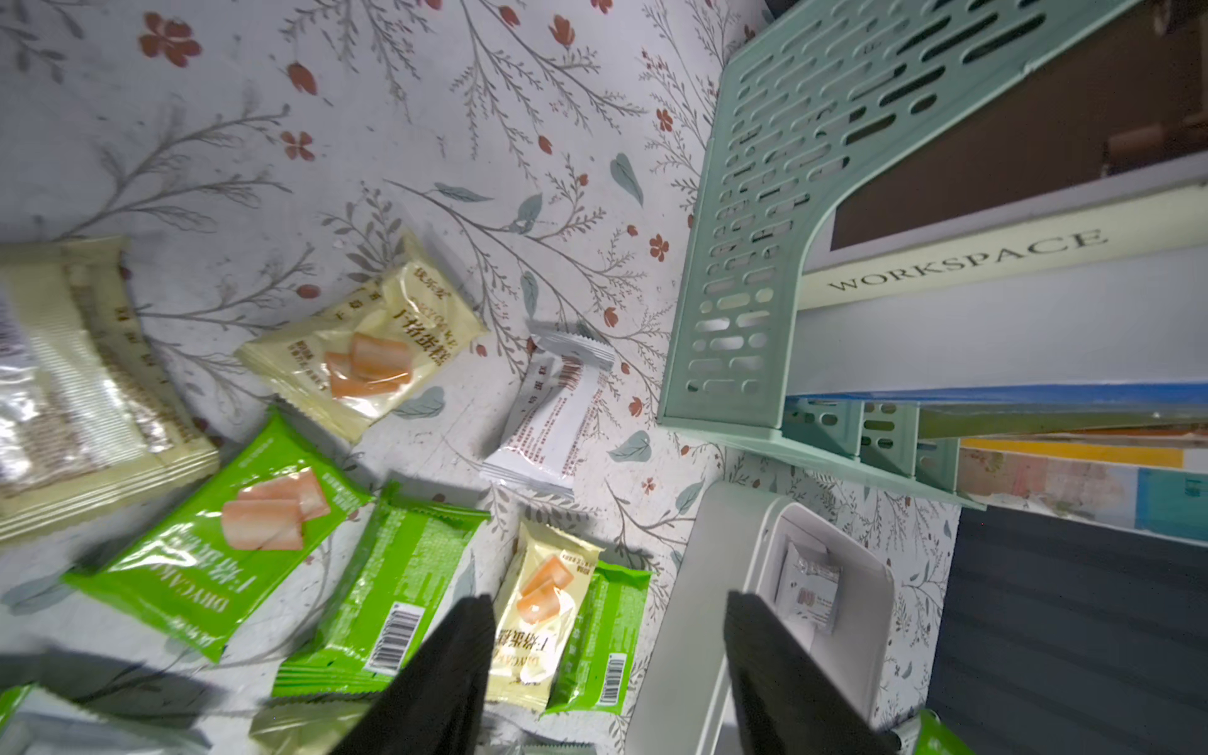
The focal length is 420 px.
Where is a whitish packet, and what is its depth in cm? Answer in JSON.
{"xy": [535, 460], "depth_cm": 21.5}
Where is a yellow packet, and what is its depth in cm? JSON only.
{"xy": [547, 580], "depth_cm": 21.7}
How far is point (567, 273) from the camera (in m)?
0.245
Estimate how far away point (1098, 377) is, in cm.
15.0
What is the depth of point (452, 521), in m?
0.196
